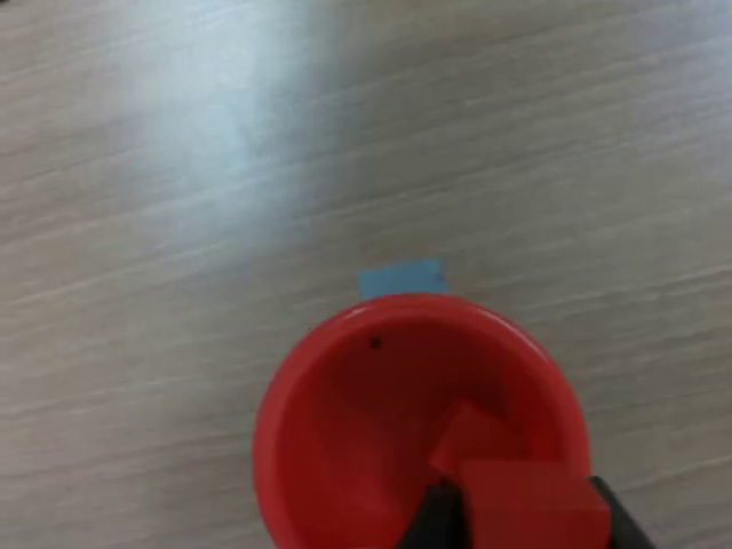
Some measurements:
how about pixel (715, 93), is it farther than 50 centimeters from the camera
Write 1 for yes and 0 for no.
0
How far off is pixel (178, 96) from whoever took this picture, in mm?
273 millimeters
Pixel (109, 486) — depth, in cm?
27.7 centimeters
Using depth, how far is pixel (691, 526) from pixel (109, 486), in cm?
22.7 centimeters
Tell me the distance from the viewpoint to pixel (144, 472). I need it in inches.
10.9 inches
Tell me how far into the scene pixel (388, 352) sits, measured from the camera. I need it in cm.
26.5 centimeters
